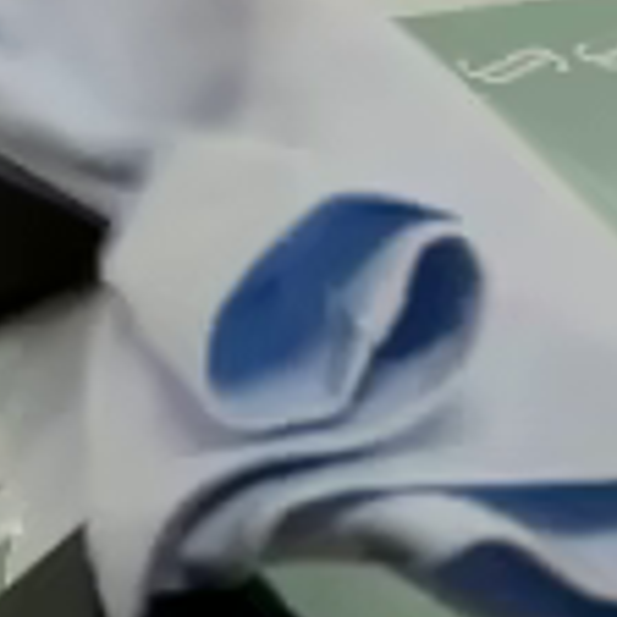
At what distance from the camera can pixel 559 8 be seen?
40.5 centimetres

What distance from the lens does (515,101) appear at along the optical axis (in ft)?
1.344

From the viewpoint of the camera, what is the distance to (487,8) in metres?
0.411

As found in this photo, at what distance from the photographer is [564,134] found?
15.97 inches

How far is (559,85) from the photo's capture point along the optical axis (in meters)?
0.406

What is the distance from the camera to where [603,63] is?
402 mm

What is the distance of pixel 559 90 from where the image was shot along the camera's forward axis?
1.331 feet

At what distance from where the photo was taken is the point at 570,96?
40.5 centimetres
